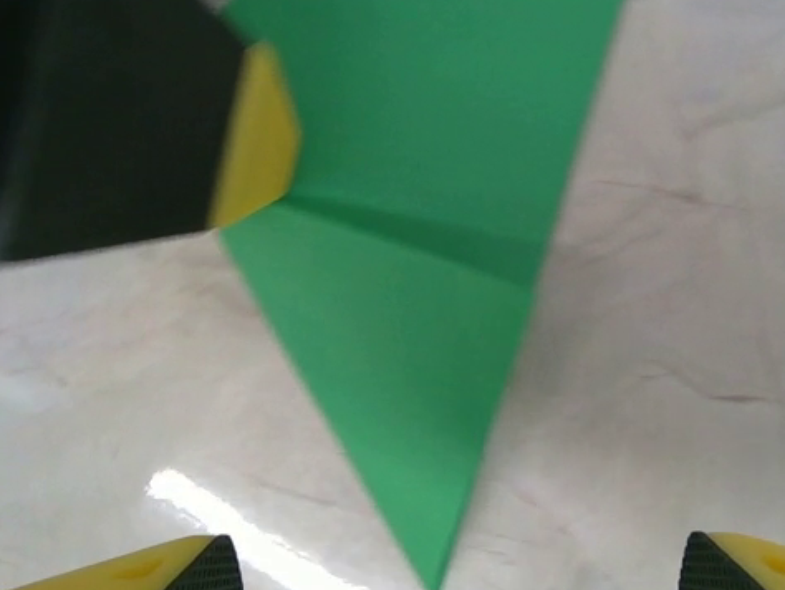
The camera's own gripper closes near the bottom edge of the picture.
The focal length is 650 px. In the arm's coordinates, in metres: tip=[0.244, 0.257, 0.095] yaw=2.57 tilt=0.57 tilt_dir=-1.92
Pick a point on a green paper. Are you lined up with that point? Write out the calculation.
Green paper: at (444, 47)
Spot straight below the gripper: (503, 481)
Error right in the image: about -0.015 m
Error up in the image: about 0.123 m
Image right, in the arm's axes = (cos(yaw), sin(yaw)) = (cos(2.57), sin(2.57)) = (-0.841, 0.541)
Image up, in the arm's axes = (-sin(yaw), cos(yaw)) = (-0.541, -0.841)
Move = error right * image right + error up * image up = -0.015 * (-0.841, 0.541) + 0.123 * (-0.541, -0.841) = (-0.054, -0.112) m
New position = tip + move = (0.244, 0.257) + (-0.054, -0.112) = (0.190, 0.145) m
Length of the move = sqrt((-0.054)^2 + (-0.112)^2) = 0.124 m
Lined up (within 0.02 m)? 0.124 >= 0.02, so no
